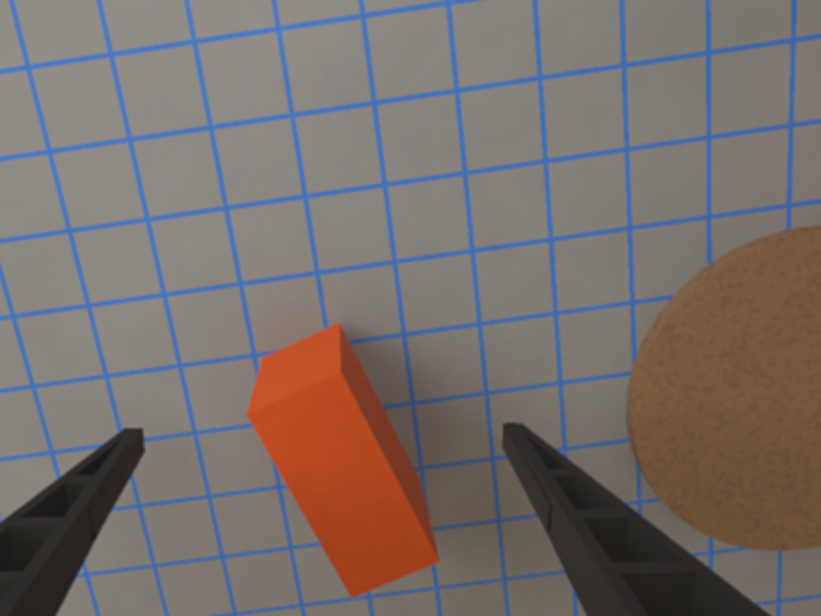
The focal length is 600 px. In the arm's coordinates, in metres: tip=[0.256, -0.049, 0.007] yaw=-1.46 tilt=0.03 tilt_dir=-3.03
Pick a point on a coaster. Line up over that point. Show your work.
Coaster: pixel (790, 389)
Spot straight below the gripper: (324, 390)
Offset right in the image ~ 0.121 m
Offset up in the image ~ 0.000 m
Image right, in the arm's axes = (cos(yaw), sin(yaw)) = (cos(-1.46), sin(-1.46)) = (0.111, -0.994)
Image up, in the arm's axes = (-sin(yaw), cos(yaw)) = (0.994, 0.111)
Move = offset right * image right + offset up * image up = 0.121 * (0.111, -0.994) + 0.000 * (0.994, 0.111) = (0.013, -0.120) m
Target = tip + move = (0.256, -0.049) + (0.013, -0.120) = (0.269, -0.169) m
Distance to move = sqrt(0.013**2 + (-0.120)**2) = 0.121 m
Lined up before moving (within 0.02 m)? 0.121 >= 0.02, so no
